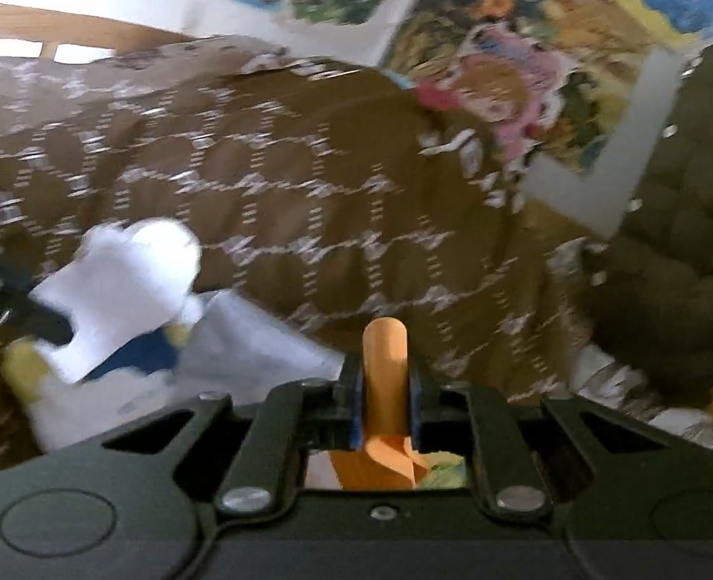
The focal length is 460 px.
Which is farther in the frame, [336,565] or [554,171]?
[554,171]

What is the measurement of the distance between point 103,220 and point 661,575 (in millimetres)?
498

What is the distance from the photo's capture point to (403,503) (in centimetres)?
6.1

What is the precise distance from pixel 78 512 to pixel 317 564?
35 mm

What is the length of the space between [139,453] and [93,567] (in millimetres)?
32

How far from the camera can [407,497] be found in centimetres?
6.2

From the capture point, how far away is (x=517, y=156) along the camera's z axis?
0.962m

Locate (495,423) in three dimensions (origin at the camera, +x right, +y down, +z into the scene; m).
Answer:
(0.024, 0.024, 0.079)

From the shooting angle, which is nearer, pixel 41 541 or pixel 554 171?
pixel 41 541

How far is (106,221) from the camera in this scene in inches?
16.82

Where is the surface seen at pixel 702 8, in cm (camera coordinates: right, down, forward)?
(84.7, -69.5, 75.6)

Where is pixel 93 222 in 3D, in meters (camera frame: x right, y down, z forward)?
(-0.270, -0.065, 0.420)

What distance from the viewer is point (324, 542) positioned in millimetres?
52

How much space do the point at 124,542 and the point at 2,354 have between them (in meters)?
0.342

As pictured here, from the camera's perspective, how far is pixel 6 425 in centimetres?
25.7

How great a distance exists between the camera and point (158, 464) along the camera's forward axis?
0.066 meters

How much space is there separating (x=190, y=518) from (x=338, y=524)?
0.066 feet

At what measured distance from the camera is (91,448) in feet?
0.221

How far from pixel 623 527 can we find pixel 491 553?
18 mm

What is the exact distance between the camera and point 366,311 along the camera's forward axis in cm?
47.8

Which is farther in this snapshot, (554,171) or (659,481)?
(554,171)
